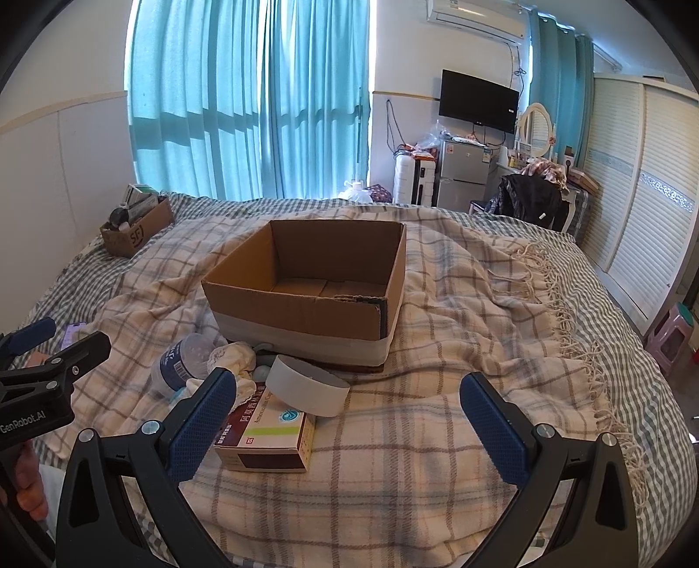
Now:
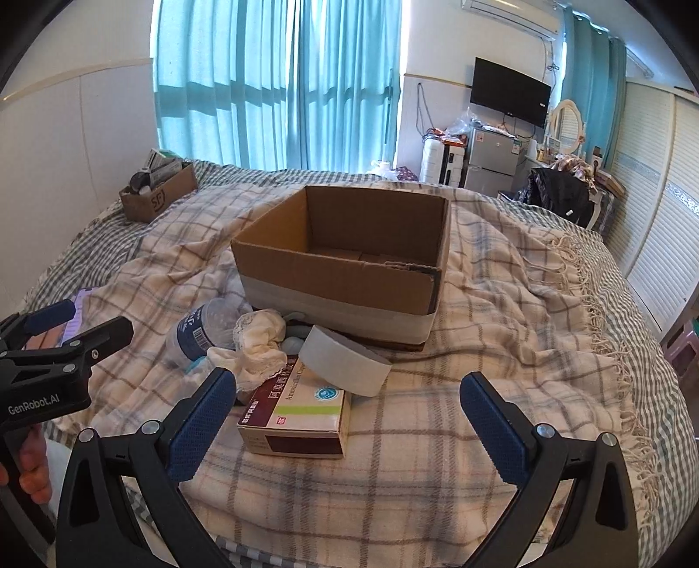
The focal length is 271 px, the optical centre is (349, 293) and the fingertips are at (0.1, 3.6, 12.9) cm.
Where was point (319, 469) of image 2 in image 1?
[286, 482]
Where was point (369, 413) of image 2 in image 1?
[330, 431]
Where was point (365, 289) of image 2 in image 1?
[321, 321]
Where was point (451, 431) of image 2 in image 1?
[405, 444]
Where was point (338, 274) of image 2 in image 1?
[296, 308]
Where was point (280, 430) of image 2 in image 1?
[248, 448]
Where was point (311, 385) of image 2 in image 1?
[276, 409]
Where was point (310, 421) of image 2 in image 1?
[274, 440]
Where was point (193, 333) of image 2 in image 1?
[174, 366]
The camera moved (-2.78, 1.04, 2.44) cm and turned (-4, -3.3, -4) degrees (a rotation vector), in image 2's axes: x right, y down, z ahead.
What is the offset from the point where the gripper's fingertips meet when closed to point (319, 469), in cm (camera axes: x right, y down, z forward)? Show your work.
In image 1: (286, 482)
Lens distortion: too large to triangulate
Depth ≈ 15.8 cm
Right of the camera ≈ -2.1 cm
Down from the camera ≈ 12.3 cm
Offset = (right, down, depth) - fingertips = (-2.1, 12.3, 15.8) - (0.1, 3.6, 12.9) = (-2.2, 8.7, 2.9) cm
If I closed now, would that point be between the fingertips? no
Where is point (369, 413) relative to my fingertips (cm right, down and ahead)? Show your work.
In image 1: (330, 431)
Lens distortion: too large to triangulate
Depth ≈ 20.0 cm
Right of the camera ≈ 1.6 cm
Down from the camera ≈ 9.5 cm
Offset = (right, down, depth) - fingertips = (1.6, 9.5, 20.0) - (0.1, 3.6, 12.9) = (1.5, 5.9, 7.1) cm
If I closed now, would that point be between the fingertips? no
